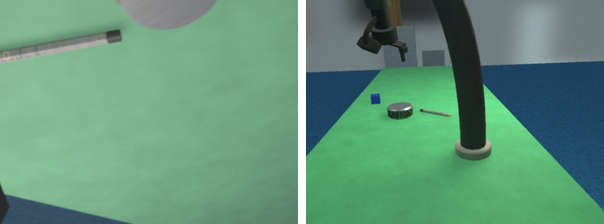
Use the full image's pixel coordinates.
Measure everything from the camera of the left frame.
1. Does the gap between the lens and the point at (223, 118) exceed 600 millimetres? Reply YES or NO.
NO
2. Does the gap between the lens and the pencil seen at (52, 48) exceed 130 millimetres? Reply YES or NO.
YES
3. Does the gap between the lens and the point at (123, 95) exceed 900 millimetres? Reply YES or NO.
NO
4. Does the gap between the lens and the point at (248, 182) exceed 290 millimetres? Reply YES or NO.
YES
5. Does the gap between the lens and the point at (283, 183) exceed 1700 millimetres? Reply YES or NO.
NO
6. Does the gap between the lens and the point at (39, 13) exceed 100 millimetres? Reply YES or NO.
YES
